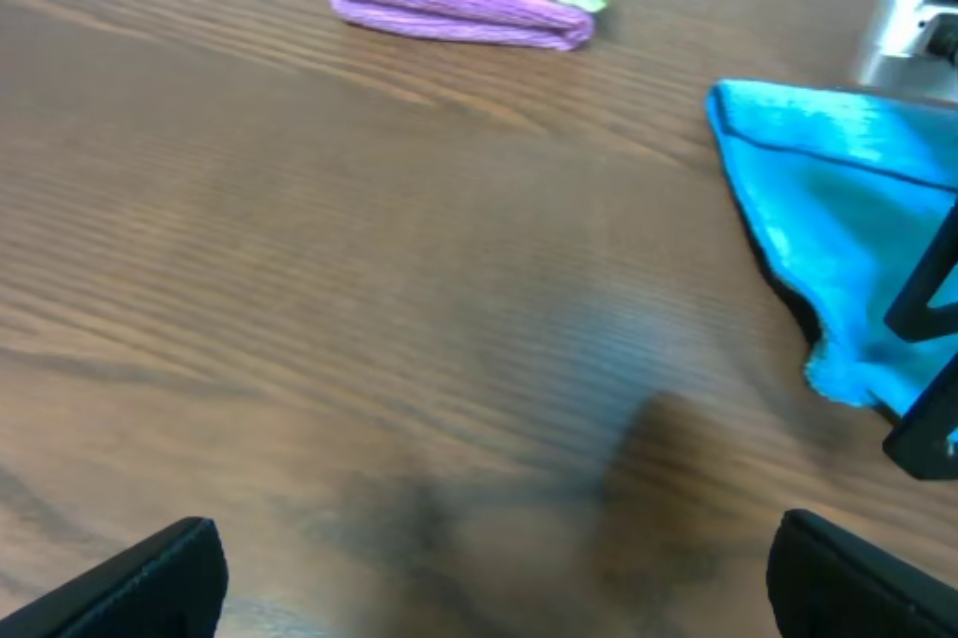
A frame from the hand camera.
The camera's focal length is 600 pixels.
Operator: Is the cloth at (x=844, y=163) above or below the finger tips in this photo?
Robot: Above.
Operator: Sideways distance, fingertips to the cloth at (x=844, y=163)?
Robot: Right: 18.8 centimetres.
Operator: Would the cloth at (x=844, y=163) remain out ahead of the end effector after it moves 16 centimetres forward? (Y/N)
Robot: Y.
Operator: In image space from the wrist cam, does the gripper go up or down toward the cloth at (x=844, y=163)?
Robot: Up.
